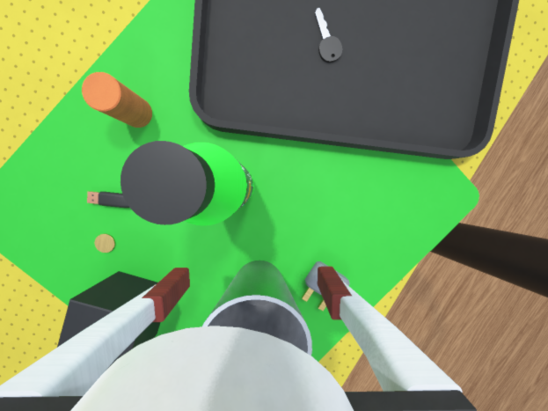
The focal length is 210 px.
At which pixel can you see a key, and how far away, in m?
(327,41), 0.211 m

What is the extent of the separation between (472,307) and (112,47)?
1908 millimetres

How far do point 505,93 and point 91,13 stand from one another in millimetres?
443

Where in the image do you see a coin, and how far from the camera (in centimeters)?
[105,243], 22.4 centimeters

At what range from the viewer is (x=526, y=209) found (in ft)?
3.98

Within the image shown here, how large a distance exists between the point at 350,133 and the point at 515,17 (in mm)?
192

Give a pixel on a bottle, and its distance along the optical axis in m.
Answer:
[185, 183], 0.074 m

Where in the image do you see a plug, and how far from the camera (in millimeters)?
(106, 199), 214 millimeters

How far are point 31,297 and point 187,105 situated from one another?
0.27 metres

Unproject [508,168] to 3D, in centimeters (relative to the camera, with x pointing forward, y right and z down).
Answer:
(118.5, 136.3, -21.3)

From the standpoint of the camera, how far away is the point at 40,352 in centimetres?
23.4

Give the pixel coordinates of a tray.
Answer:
(375,79)

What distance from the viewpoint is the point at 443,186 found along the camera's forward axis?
0.24 meters

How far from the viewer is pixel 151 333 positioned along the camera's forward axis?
0.708ft

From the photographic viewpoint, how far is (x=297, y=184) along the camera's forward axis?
0.750 ft

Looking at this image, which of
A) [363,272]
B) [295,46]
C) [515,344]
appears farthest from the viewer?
[515,344]

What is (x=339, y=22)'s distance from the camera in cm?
21.2

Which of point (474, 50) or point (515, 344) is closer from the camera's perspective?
point (474, 50)

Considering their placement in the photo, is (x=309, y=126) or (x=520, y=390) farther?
(x=520, y=390)

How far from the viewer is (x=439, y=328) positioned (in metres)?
1.26

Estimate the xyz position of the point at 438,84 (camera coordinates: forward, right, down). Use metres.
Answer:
(0.222, 0.178, -0.130)

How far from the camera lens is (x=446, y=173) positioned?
0.23 meters

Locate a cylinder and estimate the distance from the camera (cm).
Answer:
[115,99], 16.8 cm
